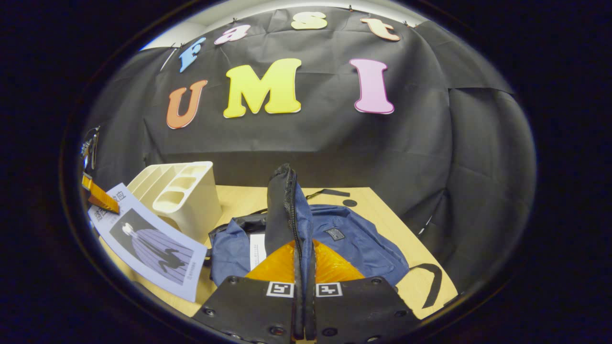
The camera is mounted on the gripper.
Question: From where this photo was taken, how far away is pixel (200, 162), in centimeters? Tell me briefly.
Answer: Pixel (200, 162) appears at a camera distance of 40.9 cm.

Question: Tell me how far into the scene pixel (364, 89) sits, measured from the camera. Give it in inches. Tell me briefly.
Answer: From the lens, pixel (364, 89) is about 17.7 in away.

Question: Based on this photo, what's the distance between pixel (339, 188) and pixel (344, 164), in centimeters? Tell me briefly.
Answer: A straight line from pixel (339, 188) to pixel (344, 164) would be 12.9 cm long.

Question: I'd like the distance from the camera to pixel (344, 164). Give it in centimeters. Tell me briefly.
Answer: In this image, the depth of pixel (344, 164) is roughly 62.0 cm.

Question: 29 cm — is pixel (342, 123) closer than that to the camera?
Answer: nope

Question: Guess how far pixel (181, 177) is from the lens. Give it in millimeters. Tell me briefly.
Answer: Looking through the camera, pixel (181, 177) is about 342 mm away.

